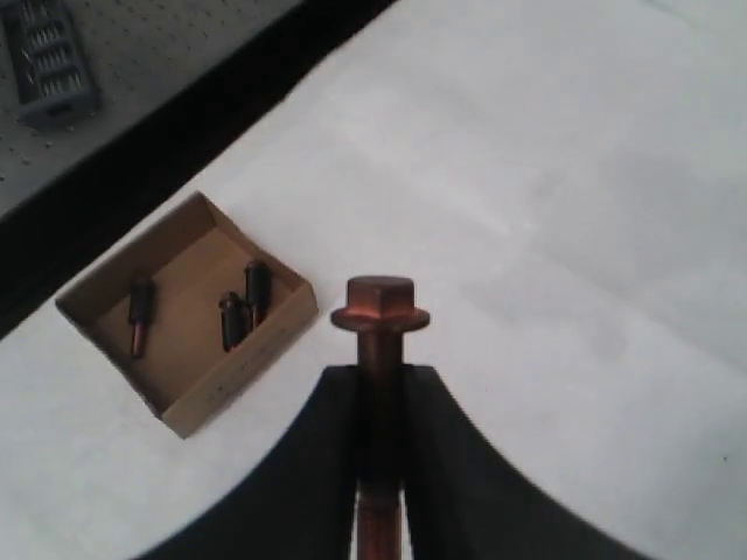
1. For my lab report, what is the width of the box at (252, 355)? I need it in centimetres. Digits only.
15.1
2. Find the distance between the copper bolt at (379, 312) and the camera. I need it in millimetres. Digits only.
109
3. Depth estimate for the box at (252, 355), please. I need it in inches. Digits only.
18.0
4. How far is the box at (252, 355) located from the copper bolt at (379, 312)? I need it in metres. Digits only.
0.367
